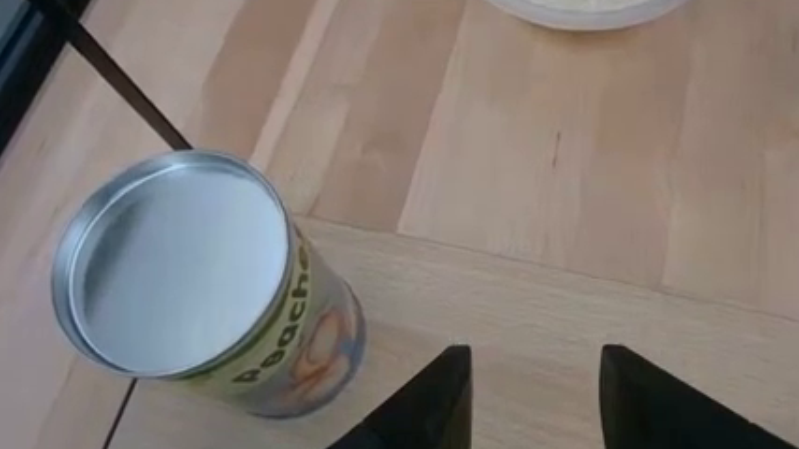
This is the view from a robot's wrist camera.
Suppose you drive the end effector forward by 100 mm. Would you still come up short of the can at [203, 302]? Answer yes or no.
No.
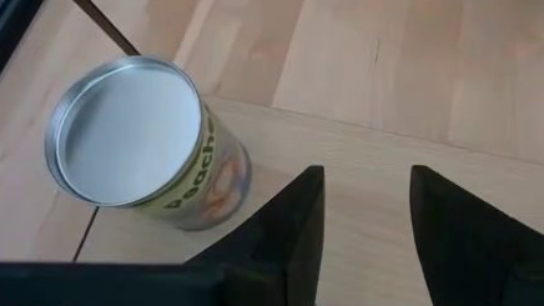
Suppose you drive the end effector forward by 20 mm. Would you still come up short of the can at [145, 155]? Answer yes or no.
Yes.
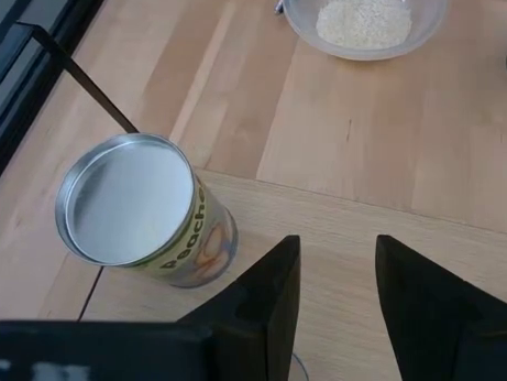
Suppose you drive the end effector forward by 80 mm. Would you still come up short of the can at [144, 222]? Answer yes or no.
No.
